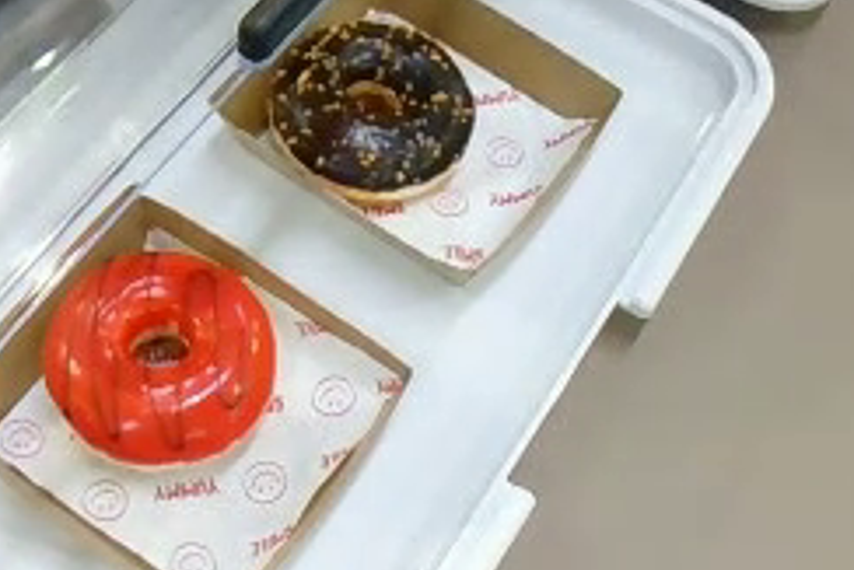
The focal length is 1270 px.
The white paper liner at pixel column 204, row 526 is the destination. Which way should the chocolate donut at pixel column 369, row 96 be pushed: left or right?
Left

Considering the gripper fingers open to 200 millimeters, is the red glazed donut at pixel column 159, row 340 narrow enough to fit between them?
Yes

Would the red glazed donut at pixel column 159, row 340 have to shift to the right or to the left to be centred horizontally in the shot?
Right

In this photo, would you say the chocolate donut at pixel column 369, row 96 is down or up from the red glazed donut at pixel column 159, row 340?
Up

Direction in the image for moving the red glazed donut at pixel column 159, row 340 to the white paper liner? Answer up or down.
Down

